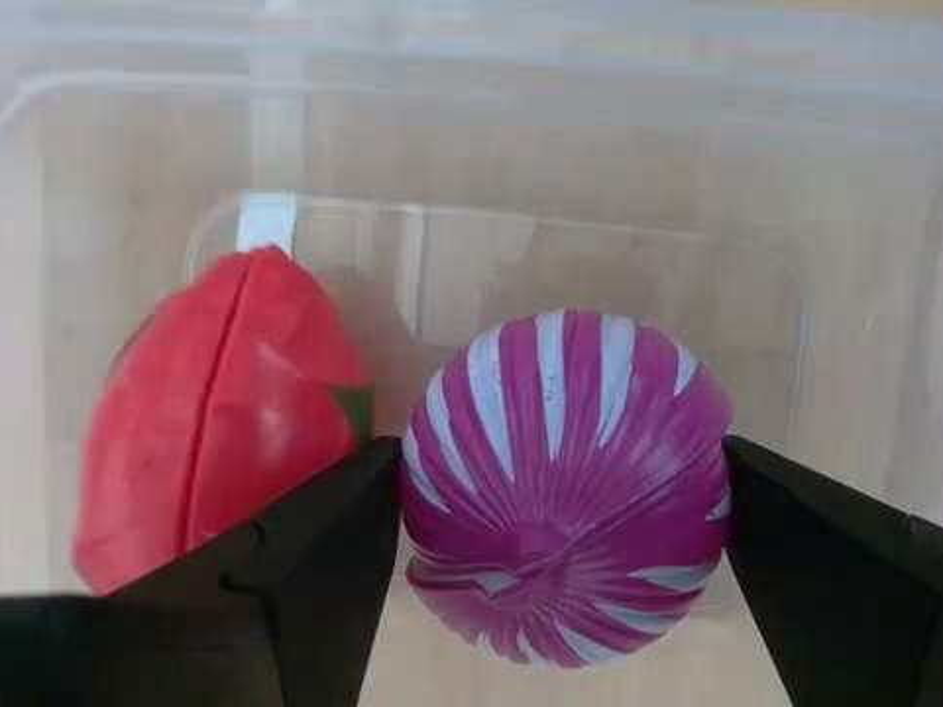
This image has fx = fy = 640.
To slide the purple-and-white striped ball horizontally in the image until it touches the red fruit seen at x=236, y=401, which way does the purple-and-white striped ball move, left or right?
a) left
b) right
=> a)
If the arm must grab whichever item is horizontally nearer the right edge of the image, which does it take, the red fruit seen at x=236, y=401 or the purple-and-white striped ball?
a) the purple-and-white striped ball
b) the red fruit
=> a)
